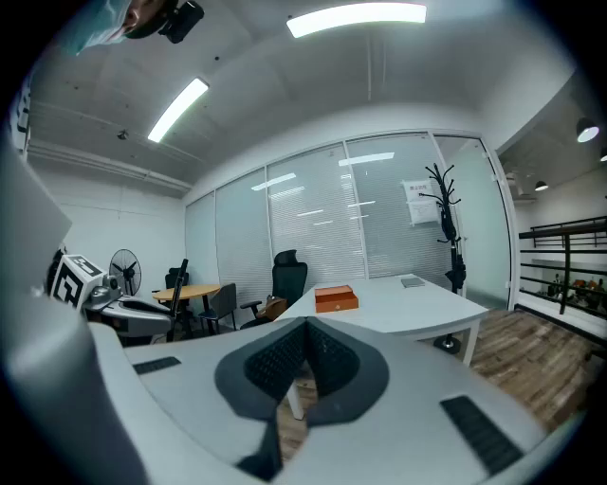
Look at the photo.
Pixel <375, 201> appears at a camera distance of 1.43 metres.
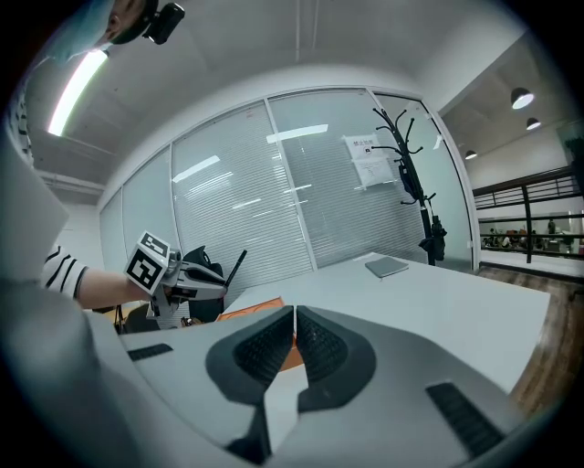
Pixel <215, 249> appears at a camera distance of 1.04 metres.
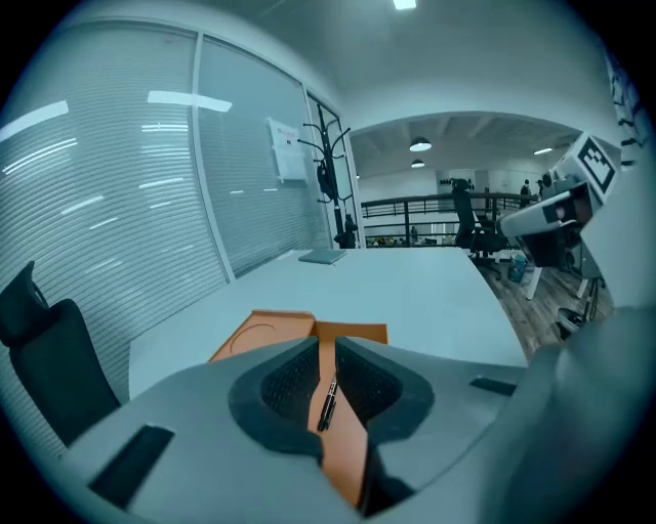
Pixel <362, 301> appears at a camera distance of 0.40 metres.
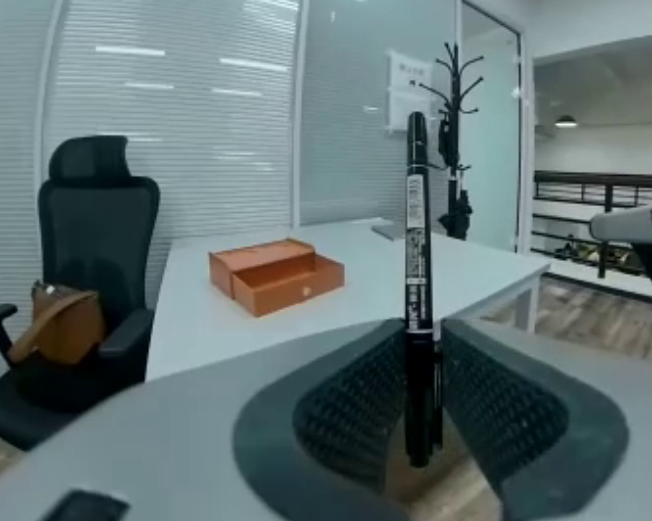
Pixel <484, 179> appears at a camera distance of 2.08 metres.
